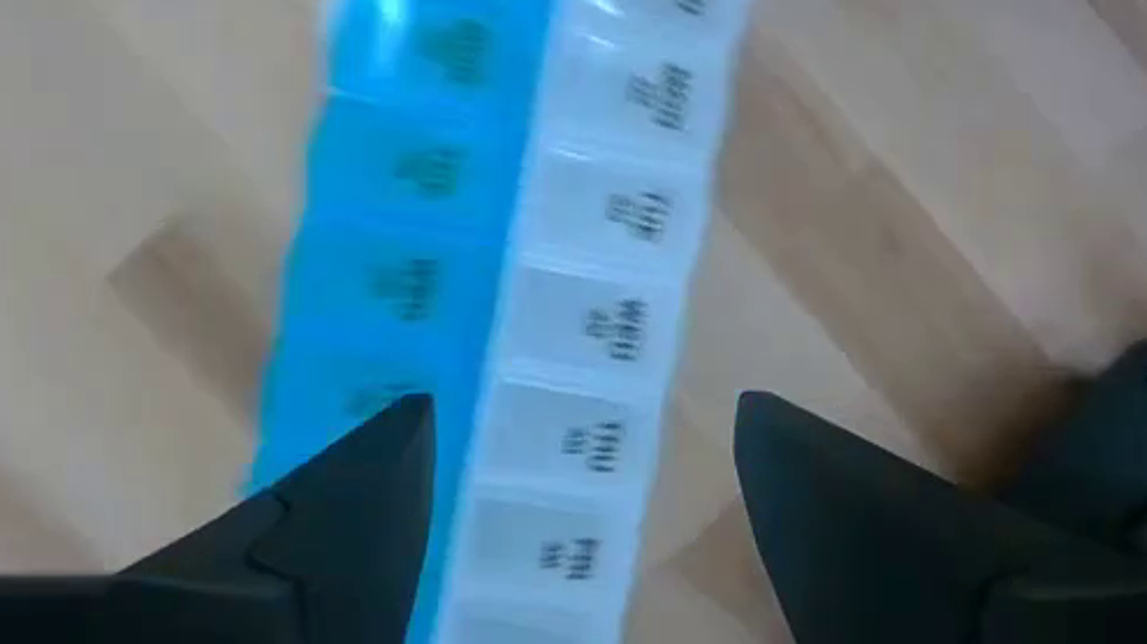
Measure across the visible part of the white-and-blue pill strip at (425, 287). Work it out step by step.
Physical size: about 9.4 cm
Endpoints: (287, 260), (680, 338)
Apparent size = sqrt((680 - 287)^2 + (338 - 260)^2) = 401 px
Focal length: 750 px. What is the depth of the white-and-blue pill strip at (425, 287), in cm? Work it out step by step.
Depth = focal length * physical size / apparent size = 750 * 9.4 / 401 = 17.6 cm
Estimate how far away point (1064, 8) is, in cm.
21.6
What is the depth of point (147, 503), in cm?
20.8
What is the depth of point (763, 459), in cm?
9.4
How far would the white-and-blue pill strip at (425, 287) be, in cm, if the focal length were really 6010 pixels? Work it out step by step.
Depth = focal length * physical size / apparent size = 6010 * 9.4 / 401 = 140.9 cm
